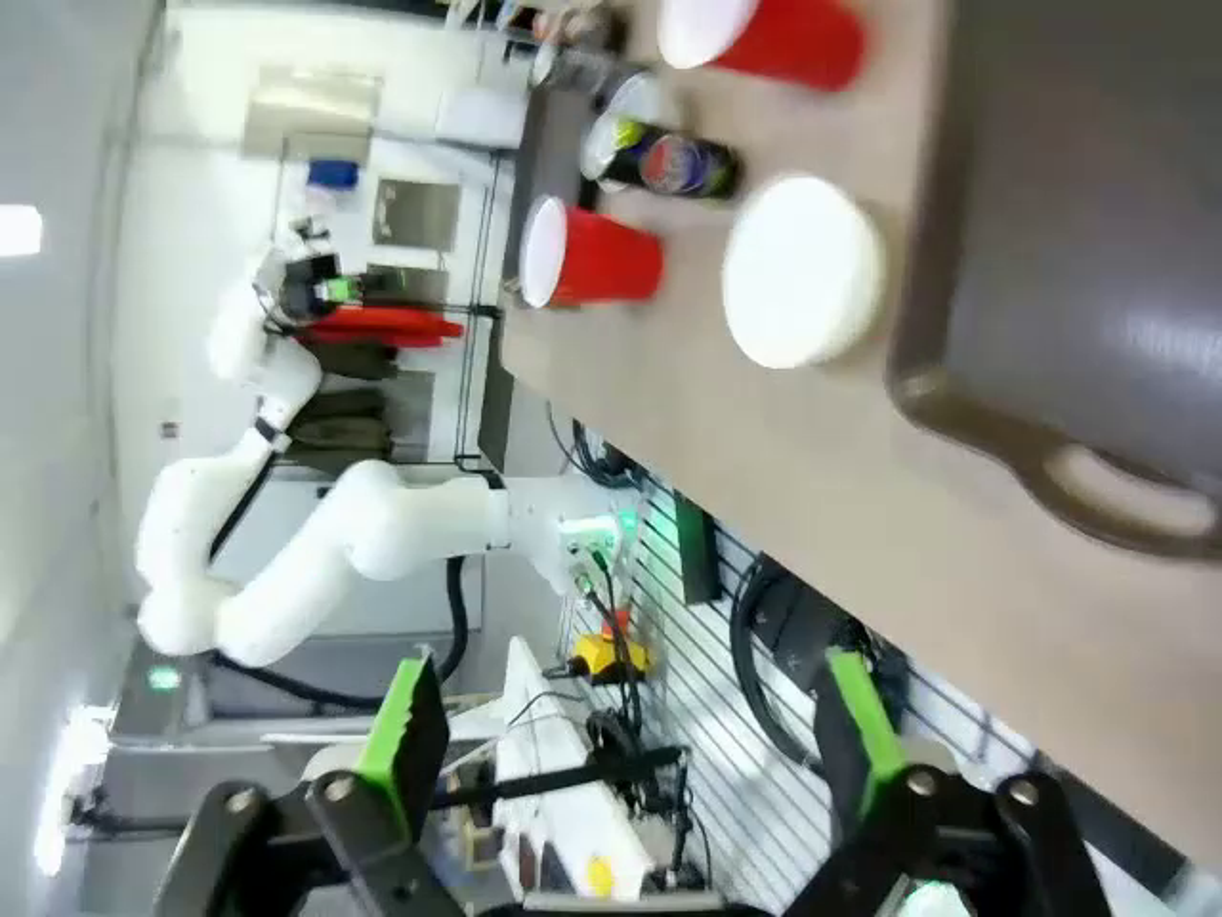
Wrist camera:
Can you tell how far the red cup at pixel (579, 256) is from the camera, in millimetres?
About 557 millimetres
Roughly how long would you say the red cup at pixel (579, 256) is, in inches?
About 5.1 inches
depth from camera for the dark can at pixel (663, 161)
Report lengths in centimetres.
About 46.1 centimetres
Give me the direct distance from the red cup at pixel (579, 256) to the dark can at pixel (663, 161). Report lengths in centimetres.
About 12.3 centimetres
